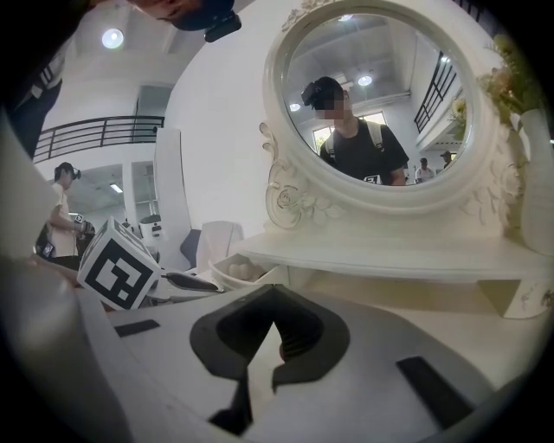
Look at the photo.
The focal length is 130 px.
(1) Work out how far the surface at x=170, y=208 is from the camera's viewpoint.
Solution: 103.5 cm
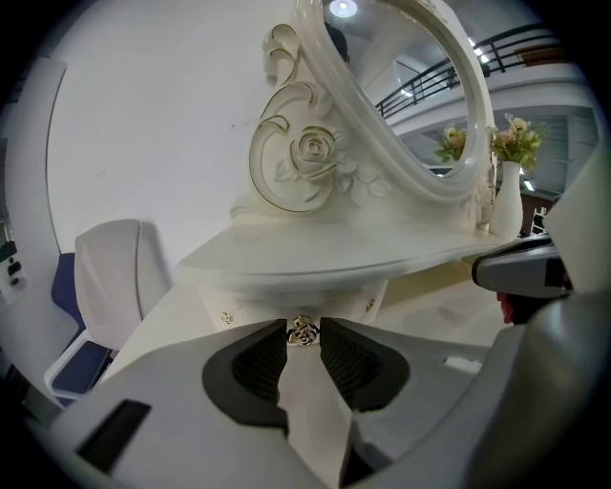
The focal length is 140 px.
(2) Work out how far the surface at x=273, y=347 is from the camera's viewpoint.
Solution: 8.1 cm
